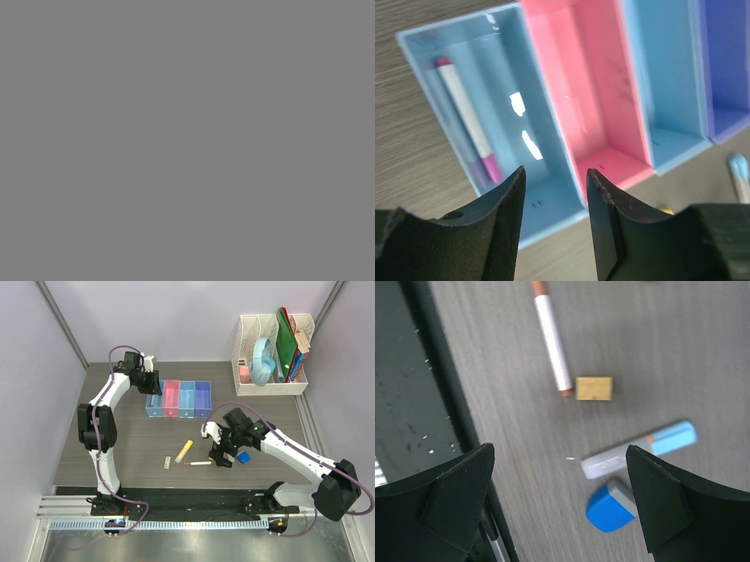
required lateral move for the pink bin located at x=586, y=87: right
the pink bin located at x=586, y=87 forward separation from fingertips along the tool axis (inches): 4.9
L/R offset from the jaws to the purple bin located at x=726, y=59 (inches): right 7.4
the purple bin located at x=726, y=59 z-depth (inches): 10.1
